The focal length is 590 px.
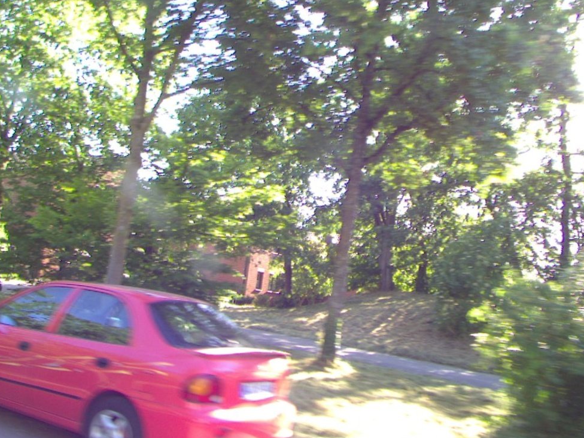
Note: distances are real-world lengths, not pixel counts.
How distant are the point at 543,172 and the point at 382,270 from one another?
1030cm

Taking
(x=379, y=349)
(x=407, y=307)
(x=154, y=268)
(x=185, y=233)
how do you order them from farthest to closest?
(x=407, y=307)
(x=379, y=349)
(x=185, y=233)
(x=154, y=268)

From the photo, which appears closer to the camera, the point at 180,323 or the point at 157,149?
the point at 180,323

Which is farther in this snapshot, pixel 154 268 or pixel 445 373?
pixel 445 373

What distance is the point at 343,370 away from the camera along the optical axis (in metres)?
10.9

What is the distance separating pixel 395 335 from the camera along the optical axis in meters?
19.7

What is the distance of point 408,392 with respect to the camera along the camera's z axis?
9829mm

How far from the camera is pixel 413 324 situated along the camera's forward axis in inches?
800

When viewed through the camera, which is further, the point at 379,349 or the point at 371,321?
the point at 371,321

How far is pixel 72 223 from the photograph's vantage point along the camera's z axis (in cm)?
1158

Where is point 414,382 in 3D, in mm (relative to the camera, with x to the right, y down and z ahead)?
(2419, 3095, 11462)

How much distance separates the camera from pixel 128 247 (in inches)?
423

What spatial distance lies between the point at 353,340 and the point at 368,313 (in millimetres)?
3939

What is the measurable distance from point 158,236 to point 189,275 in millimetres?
1435

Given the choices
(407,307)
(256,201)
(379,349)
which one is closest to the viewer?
(256,201)

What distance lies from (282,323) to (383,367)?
28.3 feet

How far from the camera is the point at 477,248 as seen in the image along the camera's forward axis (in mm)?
18819

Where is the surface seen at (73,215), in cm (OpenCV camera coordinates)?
(-421, -7, 1129)

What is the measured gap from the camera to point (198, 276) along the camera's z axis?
1252cm

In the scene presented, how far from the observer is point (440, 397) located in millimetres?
9843

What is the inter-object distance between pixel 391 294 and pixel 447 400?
20.3m

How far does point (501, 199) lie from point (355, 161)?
13.6 m

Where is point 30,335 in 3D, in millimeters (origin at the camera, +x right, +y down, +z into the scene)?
(-2236, 961, 4929)
